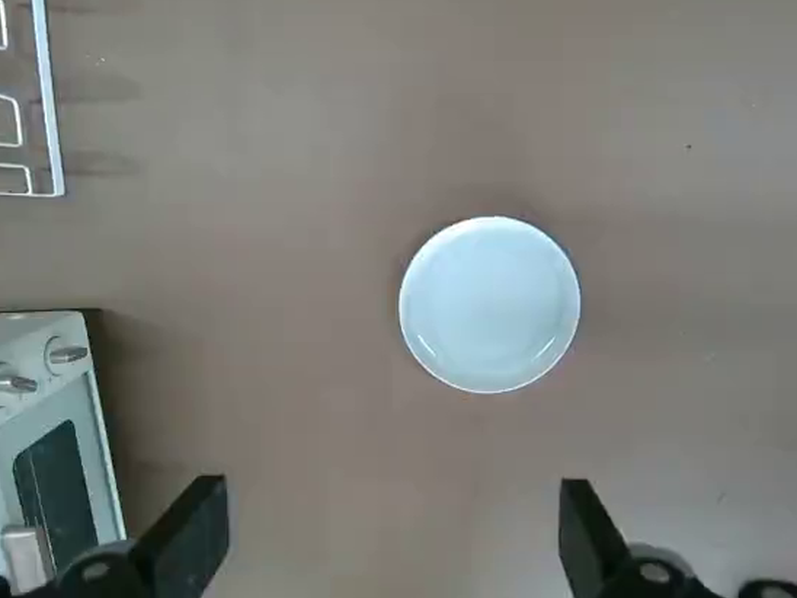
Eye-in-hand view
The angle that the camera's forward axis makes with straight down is 13°.
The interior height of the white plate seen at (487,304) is 0.4 inches.
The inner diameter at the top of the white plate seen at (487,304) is 6.8 inches.
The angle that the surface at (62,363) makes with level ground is 88°.
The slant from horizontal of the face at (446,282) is 5°.
